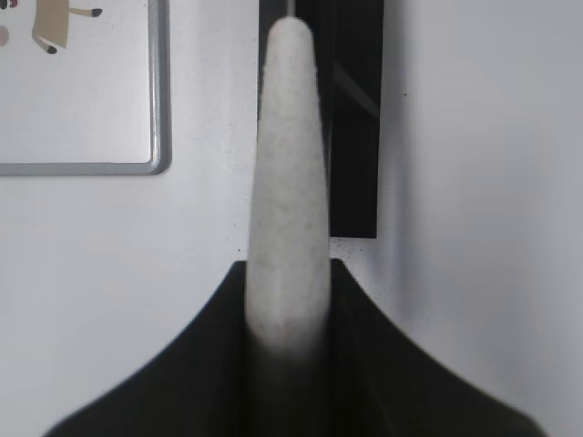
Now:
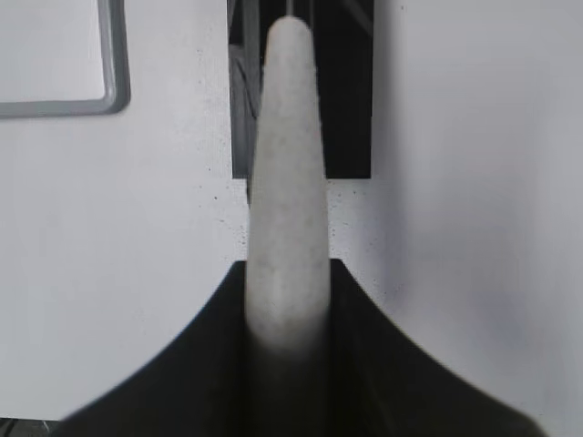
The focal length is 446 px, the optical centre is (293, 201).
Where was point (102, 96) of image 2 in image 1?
[147, 160]
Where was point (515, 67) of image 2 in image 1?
[502, 148]
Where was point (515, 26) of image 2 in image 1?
[502, 114]
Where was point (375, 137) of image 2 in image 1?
[381, 202]
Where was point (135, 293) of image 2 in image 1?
[162, 334]
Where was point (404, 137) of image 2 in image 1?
[406, 204]
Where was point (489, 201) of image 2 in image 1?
[482, 262]
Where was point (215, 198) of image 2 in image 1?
[238, 250]
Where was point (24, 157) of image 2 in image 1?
[74, 208]
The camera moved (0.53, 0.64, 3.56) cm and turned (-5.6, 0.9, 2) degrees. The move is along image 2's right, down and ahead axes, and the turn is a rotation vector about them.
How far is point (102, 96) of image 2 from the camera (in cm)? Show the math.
In image 1: (147, 160)
Lens distortion: small
Without the rotation = (147, 160) rotated by (5.6, -0.9, -2) degrees = (135, 121)
Disparity in x = 135 − 102 = 33 px
Pixels from centre = 135 − 293 = -158 px
Depth = (focal length × move right − pixels from centre × move ahead) / disparity = (446 × 0.53 − (-158) × 3.56) / 33 = (236.38 − (-562.48)) / 33 = 798.86 / 33 = 24.2 cm
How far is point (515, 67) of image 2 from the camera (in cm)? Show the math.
In image 1: (502, 148)
Lens distortion: small
Without the rotation = (502, 148) rotated by (5.6, -0.9, -2) degrees = (494, 96)
Disparity in y = 96 − 67 = 29 px
Pixels from centre = 96 − 201 = -105 px
Depth = (focal length × move down − pixels from centre × move ahead) / disparity = (446 × 0.64 − (-105) × 3.56) / 29 = (285.44 − (-373.8)) / 29 = 659.24 / 29 = 22.7 cm
